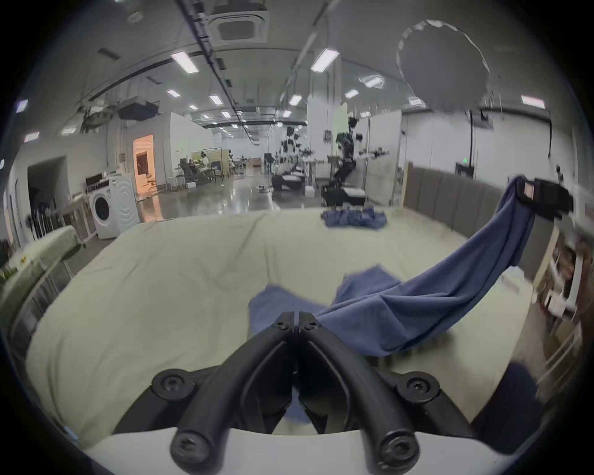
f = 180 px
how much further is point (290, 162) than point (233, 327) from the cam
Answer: 3807 mm
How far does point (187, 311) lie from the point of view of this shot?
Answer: 314 mm
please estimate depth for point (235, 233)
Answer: 700 mm
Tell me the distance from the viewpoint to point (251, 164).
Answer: 6708 mm
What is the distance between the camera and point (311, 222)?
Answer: 841 mm
